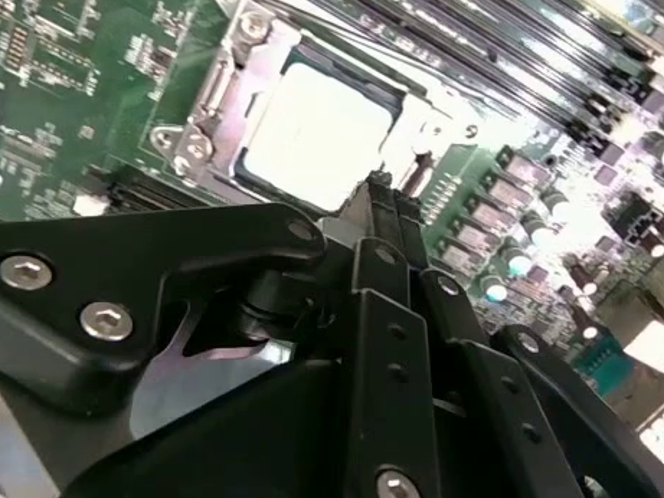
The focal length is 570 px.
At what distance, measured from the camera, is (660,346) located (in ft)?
0.688

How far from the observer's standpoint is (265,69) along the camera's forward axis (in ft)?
0.612

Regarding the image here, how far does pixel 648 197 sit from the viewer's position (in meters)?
0.213

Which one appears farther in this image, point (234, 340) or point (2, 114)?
point (2, 114)

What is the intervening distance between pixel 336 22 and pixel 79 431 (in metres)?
0.152

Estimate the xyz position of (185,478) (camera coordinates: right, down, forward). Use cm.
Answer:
(-1.6, 2.5, 6.1)

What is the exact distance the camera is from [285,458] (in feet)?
0.227

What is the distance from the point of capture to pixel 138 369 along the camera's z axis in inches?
2.79

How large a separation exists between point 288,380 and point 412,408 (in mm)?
18

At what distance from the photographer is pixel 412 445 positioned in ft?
0.228

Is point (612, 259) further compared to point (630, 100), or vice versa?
point (612, 259)

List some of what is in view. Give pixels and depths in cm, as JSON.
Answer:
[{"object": "seated cpu", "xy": [314, 136], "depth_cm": 19.5}]

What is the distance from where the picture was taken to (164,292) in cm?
8.4

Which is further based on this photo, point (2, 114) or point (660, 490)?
point (2, 114)

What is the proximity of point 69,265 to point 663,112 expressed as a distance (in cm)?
20.0

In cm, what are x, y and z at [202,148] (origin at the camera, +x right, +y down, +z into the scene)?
(-4.6, -3.5, 20.2)

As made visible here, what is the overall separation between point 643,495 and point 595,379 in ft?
0.571

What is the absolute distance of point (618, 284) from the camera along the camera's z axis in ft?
0.758
